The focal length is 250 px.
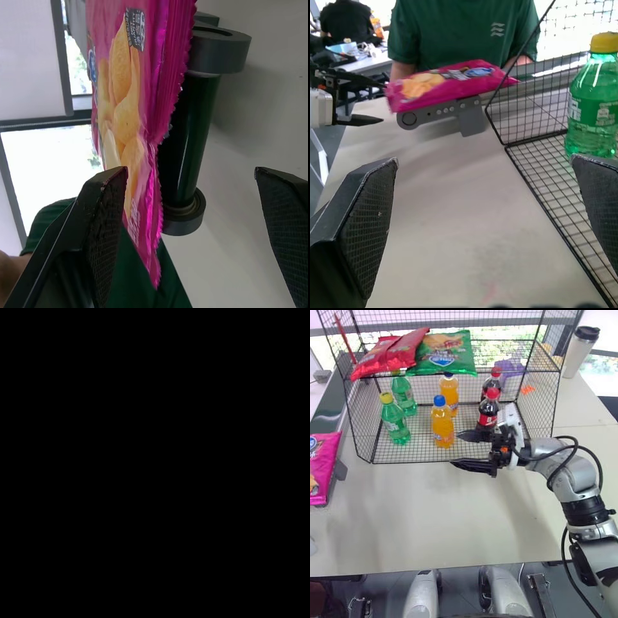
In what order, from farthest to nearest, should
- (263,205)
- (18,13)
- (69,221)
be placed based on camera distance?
(18,13) > (263,205) > (69,221)

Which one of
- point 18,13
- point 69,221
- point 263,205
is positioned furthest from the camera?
point 18,13

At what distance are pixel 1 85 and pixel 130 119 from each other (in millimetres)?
986

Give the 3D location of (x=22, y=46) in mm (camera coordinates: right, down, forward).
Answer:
(-445, -364, 868)

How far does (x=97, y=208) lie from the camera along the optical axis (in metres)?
0.068

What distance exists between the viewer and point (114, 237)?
0.083 m

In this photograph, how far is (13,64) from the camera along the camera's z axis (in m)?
0.890

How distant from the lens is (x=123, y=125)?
5.22 inches

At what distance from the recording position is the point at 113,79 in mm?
146

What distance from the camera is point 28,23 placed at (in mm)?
840

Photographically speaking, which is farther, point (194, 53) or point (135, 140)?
point (135, 140)

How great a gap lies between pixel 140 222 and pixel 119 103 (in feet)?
0.213

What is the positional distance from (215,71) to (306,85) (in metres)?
0.057

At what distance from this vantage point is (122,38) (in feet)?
0.386

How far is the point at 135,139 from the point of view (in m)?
0.111

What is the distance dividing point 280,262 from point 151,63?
7.8 centimetres

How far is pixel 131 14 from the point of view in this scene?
94 mm

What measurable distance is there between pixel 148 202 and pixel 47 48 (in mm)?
937

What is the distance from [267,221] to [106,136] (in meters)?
0.118

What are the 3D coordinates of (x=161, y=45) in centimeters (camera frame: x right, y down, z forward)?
(0.2, -3.2, 7.5)

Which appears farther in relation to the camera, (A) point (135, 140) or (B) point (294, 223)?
(A) point (135, 140)

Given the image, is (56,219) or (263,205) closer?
(56,219)

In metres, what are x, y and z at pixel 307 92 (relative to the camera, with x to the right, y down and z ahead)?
(0.071, -0.029, 0.112)
